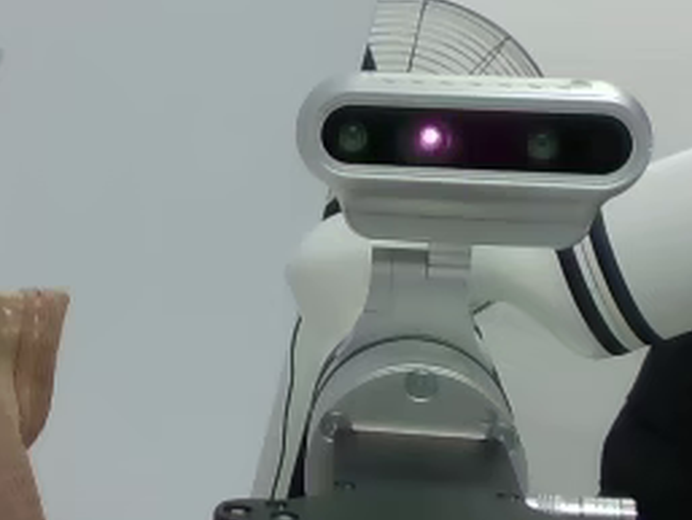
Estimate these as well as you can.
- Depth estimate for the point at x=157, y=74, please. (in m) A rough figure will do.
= 0.86
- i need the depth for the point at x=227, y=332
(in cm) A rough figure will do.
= 87
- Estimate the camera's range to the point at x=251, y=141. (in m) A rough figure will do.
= 0.86
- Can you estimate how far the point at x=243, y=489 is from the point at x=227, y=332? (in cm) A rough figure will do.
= 8
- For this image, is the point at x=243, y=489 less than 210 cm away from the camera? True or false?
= True.
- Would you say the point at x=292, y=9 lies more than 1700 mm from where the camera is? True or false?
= False.
